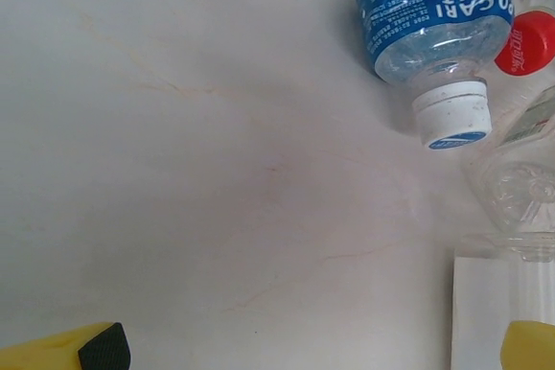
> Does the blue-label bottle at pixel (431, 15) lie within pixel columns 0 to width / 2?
no
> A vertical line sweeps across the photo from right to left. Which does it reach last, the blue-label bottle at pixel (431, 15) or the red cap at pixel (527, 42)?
the blue-label bottle
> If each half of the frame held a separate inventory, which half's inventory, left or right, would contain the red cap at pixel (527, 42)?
right
